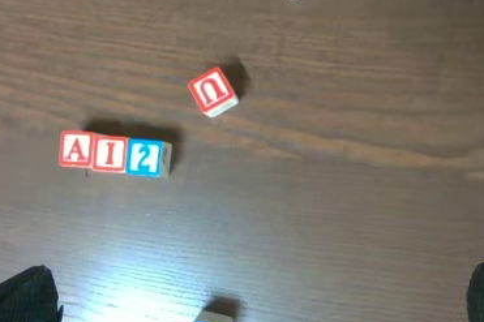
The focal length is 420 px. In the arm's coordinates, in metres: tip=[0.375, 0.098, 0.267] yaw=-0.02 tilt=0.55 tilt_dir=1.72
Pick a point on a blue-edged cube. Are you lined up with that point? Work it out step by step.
Blue-edged cube: pixel (148, 157)
Spot straight below the gripper: (288, 220)
Offset right in the picture ≈ -0.116 m
Offset up in the picture ≈ 0.053 m
Picture right, in the arm's axes = (cos(yaw), sin(yaw)) = (cos(-0.02), sin(-0.02)) = (1.000, -0.020)
Picture up, in the arm's axes = (-sin(yaw), cos(yaw)) = (0.020, 1.000)
Move = offset right × picture right + offset up × picture up = -0.116 × (1.000, -0.020) + 0.053 × (0.020, 1.000) = (-0.115, 0.055) m
Goal = tip + move = (0.375, 0.098) + (-0.115, 0.055) = (0.260, 0.153) m
Length of the move = √((-0.115)² + 0.055²) = 0.127 m
Lined up (within 0.02 m)? 0.127 ≥ 0.02, so no
